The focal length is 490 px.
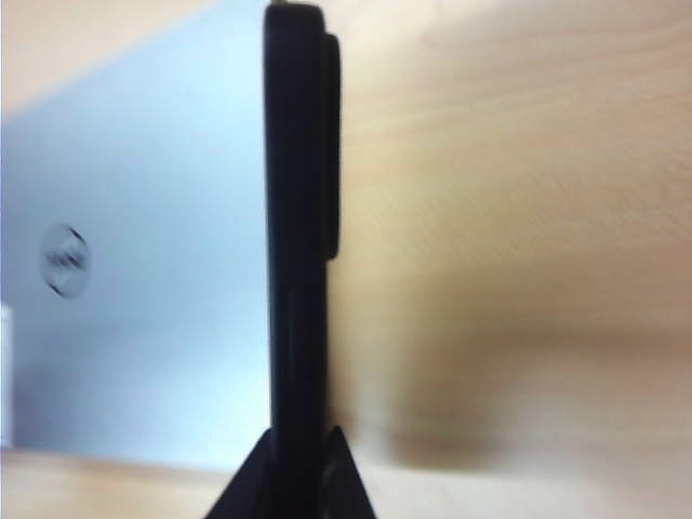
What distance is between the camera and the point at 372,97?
218 millimetres

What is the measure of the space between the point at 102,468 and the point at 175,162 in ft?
0.625

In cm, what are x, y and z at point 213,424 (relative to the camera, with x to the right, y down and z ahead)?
(-6.4, 7.7, 22.8)

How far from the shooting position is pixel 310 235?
0.078 m

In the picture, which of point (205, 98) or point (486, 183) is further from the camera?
point (205, 98)

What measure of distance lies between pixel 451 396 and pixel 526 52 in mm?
134

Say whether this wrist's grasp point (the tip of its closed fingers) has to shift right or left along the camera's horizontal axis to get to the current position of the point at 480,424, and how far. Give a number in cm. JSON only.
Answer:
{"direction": "right", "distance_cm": 5.7}

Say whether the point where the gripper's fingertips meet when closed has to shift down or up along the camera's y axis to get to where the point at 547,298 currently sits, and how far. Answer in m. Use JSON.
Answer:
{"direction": "up", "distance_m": 0.022}

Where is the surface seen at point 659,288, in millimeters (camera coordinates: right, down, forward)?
(99, 10, 160)

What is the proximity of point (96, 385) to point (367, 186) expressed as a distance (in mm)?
187

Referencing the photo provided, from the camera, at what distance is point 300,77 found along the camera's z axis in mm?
74

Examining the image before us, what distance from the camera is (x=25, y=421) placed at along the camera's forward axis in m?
0.305

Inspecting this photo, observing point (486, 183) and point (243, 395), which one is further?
point (243, 395)

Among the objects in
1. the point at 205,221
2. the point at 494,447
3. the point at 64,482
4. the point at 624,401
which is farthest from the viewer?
the point at 64,482

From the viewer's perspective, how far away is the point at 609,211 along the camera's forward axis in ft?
0.552

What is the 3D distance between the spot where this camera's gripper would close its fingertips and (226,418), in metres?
0.142

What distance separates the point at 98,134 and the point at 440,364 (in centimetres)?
23.2

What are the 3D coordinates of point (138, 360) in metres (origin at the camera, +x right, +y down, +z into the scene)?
(-0.110, 0.053, 0.255)

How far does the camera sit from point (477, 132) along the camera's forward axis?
19.3cm

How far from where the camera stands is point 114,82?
0.280 meters

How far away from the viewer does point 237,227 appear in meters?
0.227

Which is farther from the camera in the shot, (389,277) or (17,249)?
(17,249)

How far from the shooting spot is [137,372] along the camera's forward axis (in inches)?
10.06

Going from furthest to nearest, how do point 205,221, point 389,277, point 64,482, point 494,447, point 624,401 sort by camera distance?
point 64,482 → point 205,221 → point 389,277 → point 494,447 → point 624,401

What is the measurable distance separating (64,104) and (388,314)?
24.6cm

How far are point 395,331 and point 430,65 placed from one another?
0.112 meters

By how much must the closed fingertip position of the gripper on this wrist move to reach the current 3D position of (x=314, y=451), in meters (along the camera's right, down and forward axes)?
(0.002, -0.004, -0.011)
